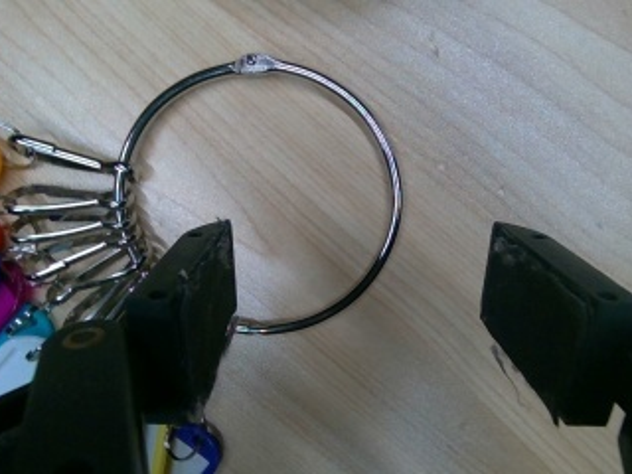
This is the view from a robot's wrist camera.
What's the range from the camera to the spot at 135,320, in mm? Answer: 68 millimeters
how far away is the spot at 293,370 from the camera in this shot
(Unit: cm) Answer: 15 centimeters
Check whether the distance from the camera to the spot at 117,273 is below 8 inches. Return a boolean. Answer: true
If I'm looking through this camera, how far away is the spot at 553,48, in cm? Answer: 13 centimeters
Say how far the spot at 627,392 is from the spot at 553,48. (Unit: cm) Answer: 11 centimeters
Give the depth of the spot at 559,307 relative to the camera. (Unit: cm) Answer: 7 centimeters
